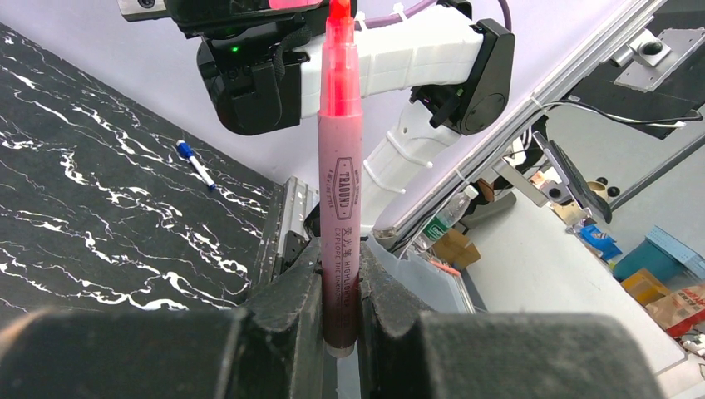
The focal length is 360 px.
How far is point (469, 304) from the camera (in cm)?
95.3
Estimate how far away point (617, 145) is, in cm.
261.9
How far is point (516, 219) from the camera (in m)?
2.732
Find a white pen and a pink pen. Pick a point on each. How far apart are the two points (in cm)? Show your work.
White pen: pixel (184, 150), depth ~ 62.0 cm
Pink pen: pixel (341, 107), depth ~ 8.8 cm
Gap across the image ~ 28.6 cm
Depth gap = 62.0 - 8.8 = 53.2 cm
Straight-line distance = sqrt(gap across the image**2 + depth gap**2) = sqrt(28.6**2 + 53.2**2) = 60.4 cm
